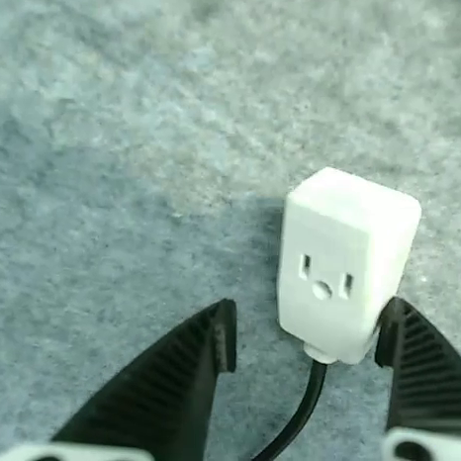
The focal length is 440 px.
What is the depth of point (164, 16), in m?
0.110
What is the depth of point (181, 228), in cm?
13.5
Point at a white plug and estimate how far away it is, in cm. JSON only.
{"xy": [348, 229], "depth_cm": 10.1}
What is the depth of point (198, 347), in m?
0.103
